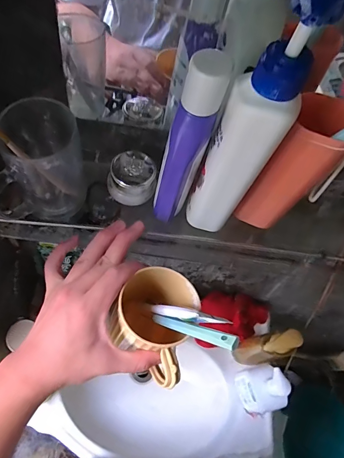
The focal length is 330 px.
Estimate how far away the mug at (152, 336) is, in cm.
37.1
